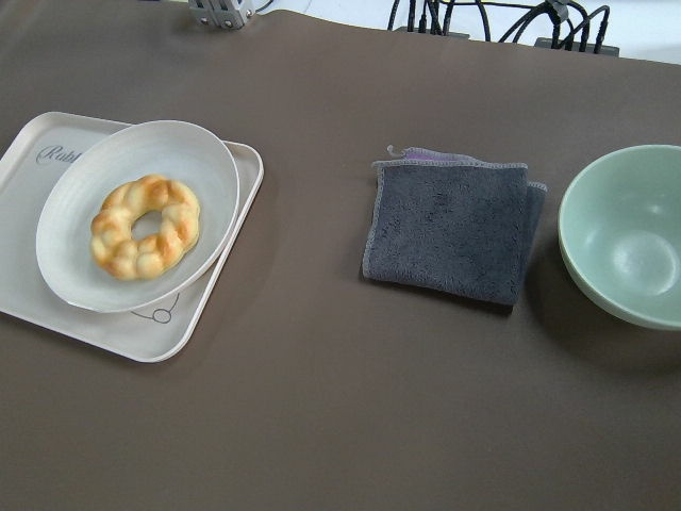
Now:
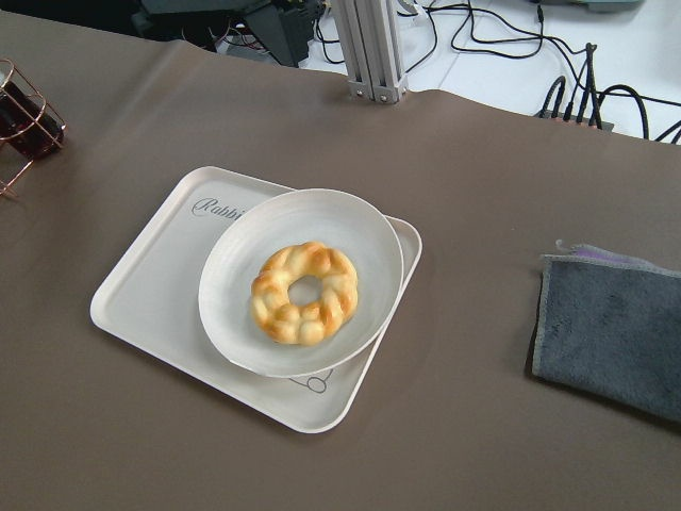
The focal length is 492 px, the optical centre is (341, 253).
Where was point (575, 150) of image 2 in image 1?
[412, 58]
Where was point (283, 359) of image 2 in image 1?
[129, 295]
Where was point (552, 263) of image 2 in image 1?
[384, 169]
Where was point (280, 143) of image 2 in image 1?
[126, 80]
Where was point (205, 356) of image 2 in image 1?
[52, 303]
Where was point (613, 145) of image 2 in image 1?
[450, 49]
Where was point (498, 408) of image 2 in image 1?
[333, 313]
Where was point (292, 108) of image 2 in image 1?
[138, 43]
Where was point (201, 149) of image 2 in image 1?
[45, 96]
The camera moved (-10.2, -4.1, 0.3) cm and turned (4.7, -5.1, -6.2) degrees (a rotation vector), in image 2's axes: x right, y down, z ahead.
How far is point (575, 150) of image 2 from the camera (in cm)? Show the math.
In image 1: (412, 58)
Lens distortion: small
Corrected for the turn = (412, 58) rotated by (-4.7, 5.1, 6.2) degrees = (473, 111)
Shift in x = 473 − 575 = -102 px
Pixels from centre = 473 − 341 = 132 px
Depth = (focal length × move right − pixels from centre × move ahead) / shift = (492 × (-10.2) − 132 × 0.3) / (-102) = (-5018.4 − 39.6) / (-102) = -5058 / (-102) = 49.6 cm
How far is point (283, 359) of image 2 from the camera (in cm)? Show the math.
In image 1: (129, 295)
Lens distortion: small
Corrected for the turn = (129, 295) rotated by (-4.7, 5.1, 6.2) degrees = (172, 314)
Shift in x = 172 − 283 = -111 px
Pixels from centre = 172 − 341 = -169 px
Depth = (focal length × move right − pixels from centre × move ahead) / shift = (492 × (-10.2) − (-169) × 0.3) / (-111) = (-5018.4 − (-50.7)) / (-111) = -4967.7 / (-111) = 44.8 cm
